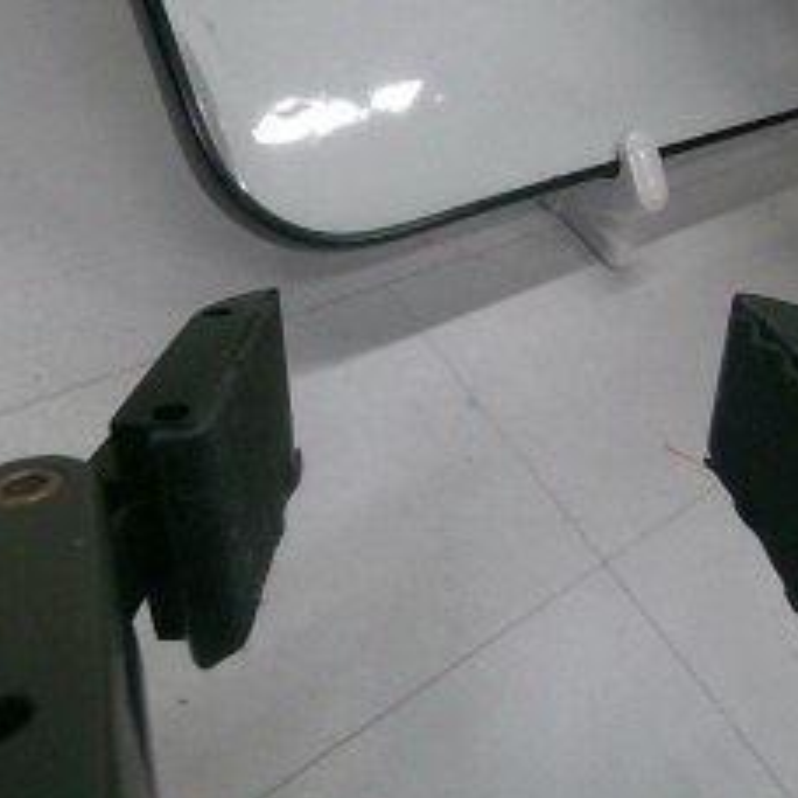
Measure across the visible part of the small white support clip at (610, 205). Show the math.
Real size ≈ 3.3 cm
Opposite edges: (582, 236), (659, 154)
Size in pixels = √((659 - 582)² + (236 - 154)²) = 112 px
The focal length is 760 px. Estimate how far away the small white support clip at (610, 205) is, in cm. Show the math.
Distance from the camera = focal length · real size / size in pixels = 760 · 3.3 / 112 = 22.4 cm
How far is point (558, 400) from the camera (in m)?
0.196
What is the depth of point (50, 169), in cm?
19.7
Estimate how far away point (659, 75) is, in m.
0.217
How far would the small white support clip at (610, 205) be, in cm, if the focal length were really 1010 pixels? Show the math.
Distance from the camera = focal length · real size / size in pixels = 1010 · 3.3 / 112 = 29.8 cm
